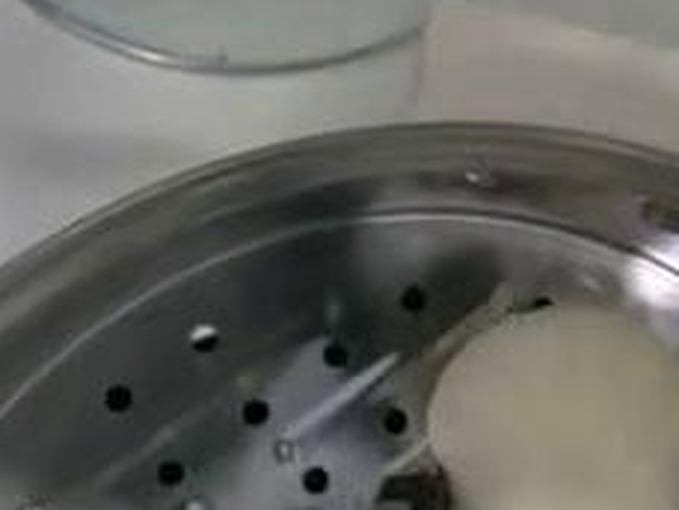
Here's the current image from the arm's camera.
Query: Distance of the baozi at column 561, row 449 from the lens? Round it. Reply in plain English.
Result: It's about 22 cm away.
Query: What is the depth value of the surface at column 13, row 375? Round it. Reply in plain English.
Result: Depth: 24 cm.
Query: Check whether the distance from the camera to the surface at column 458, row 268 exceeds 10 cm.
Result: yes
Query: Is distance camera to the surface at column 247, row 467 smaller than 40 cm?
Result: yes
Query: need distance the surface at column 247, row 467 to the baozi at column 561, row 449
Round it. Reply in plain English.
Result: It comes to 8 cm.
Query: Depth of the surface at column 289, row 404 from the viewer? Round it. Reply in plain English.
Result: Around 26 cm.
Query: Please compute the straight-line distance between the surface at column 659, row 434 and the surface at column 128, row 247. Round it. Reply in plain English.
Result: Looks like 12 cm.
